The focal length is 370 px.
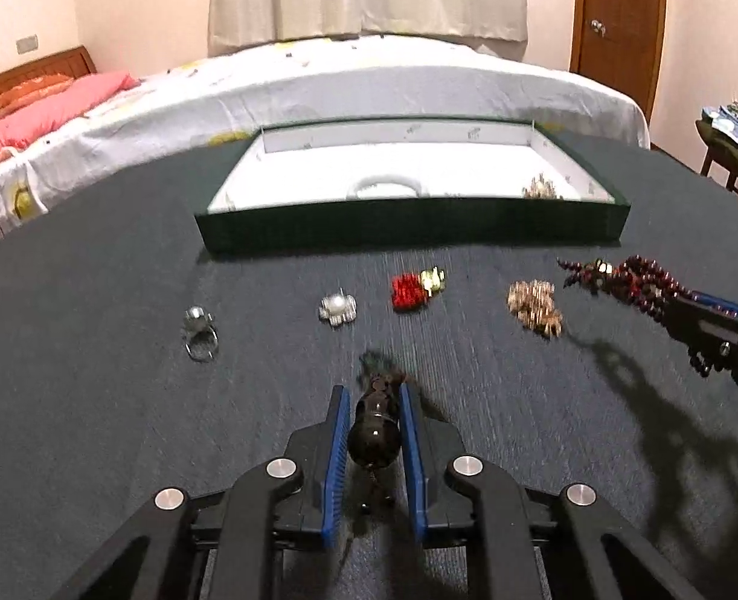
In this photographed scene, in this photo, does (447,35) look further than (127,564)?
Yes

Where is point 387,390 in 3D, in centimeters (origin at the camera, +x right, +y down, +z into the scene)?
(0.6, 3.2, 12.9)

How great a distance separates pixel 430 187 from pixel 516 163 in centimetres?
12.6

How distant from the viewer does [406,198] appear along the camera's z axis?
0.228m

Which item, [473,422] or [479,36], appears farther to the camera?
[479,36]

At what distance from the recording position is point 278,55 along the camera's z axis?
3.351 feet

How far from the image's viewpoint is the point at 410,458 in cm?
8.1

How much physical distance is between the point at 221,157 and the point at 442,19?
1.677m

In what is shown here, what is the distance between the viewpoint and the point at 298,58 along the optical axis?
2.711 ft

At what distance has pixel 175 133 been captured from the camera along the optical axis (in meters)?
0.543

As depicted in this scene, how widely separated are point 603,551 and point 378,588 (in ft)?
0.295

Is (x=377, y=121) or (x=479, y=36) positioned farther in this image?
(x=479, y=36)

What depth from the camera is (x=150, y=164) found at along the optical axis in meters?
0.491

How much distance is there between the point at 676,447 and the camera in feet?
0.408

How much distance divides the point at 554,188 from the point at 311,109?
424 mm

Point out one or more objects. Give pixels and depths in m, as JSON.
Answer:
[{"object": "black bead pendant", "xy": [374, 432], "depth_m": 0.104}]

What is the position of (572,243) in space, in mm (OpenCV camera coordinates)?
(153, -43, 248)

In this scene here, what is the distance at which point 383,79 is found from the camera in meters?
0.532
